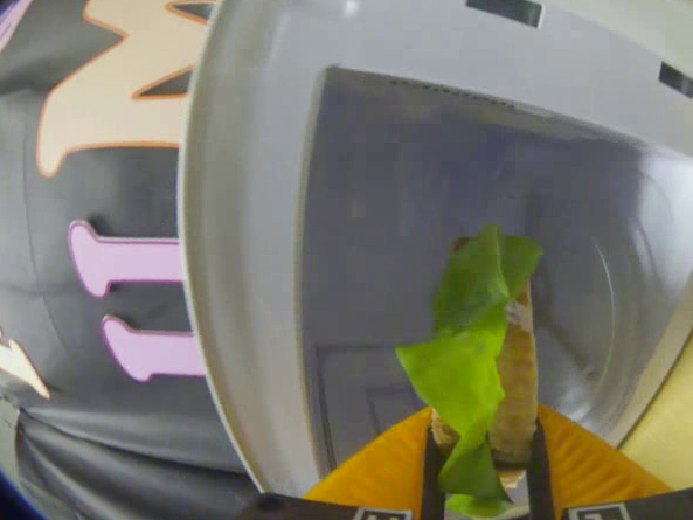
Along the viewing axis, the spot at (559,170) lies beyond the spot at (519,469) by 5.0 inches.
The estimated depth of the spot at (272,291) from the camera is 4.2 inches.
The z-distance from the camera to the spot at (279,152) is 3.6 inches.
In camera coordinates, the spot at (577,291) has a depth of 7.8 inches.
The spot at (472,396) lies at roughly 3.8 inches from the camera.
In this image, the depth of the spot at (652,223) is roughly 5.7 inches.
